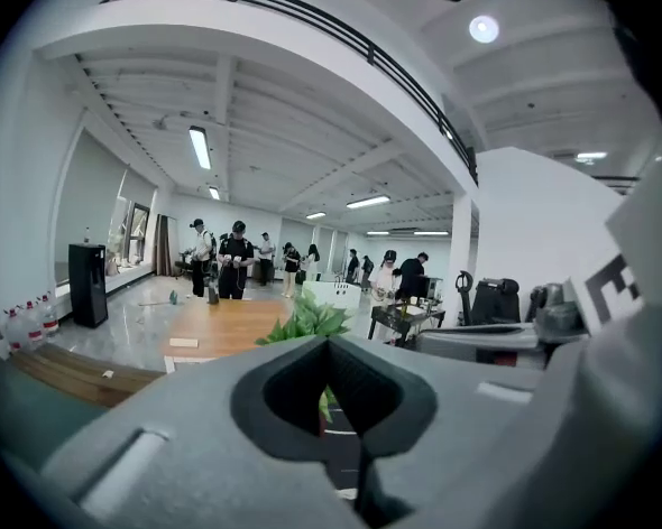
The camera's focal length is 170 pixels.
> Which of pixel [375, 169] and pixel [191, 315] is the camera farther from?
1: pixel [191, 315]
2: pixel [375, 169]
2
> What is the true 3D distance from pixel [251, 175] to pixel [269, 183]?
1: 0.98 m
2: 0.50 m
2
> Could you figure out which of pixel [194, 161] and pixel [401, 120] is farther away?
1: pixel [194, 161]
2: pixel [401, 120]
1
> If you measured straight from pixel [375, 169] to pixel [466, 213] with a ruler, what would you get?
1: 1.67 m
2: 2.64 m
1
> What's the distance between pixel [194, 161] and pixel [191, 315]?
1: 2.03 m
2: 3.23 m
2
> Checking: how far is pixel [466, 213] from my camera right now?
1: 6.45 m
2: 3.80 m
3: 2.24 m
3
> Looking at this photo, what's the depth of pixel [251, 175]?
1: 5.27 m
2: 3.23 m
2
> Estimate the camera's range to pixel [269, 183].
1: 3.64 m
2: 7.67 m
1
